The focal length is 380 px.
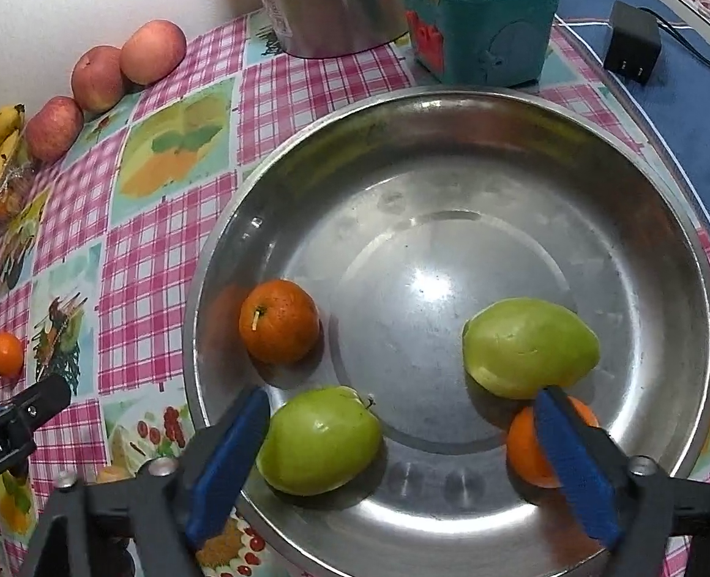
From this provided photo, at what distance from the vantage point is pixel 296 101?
23.8 cm

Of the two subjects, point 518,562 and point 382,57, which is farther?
point 382,57

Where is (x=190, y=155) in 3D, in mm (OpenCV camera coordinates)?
(-123, -96, 245)

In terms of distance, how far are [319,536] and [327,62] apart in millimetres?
302

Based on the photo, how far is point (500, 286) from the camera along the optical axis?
0.537 ft

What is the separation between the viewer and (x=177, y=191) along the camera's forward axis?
23.6 centimetres

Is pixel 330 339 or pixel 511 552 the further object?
pixel 330 339

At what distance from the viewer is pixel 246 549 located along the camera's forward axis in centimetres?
14.7

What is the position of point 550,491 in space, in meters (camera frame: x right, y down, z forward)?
(0.080, 0.086, 0.125)

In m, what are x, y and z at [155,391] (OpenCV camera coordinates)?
(-0.115, 0.058, 0.188)

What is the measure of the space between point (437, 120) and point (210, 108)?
0.19 meters

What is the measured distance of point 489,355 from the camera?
0.12 meters

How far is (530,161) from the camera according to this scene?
6.69 inches

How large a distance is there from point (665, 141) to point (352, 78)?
8.62 inches

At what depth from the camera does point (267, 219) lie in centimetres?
18.3

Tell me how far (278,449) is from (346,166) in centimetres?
14.0

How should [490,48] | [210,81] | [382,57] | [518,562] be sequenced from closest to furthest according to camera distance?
[518,562]
[490,48]
[382,57]
[210,81]

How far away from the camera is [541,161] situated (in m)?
0.17

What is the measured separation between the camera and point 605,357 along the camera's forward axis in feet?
0.45

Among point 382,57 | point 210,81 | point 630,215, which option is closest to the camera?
point 630,215

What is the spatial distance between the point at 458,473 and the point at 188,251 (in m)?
0.19

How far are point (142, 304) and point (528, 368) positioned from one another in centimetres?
21.6

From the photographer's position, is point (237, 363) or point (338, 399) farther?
point (237, 363)
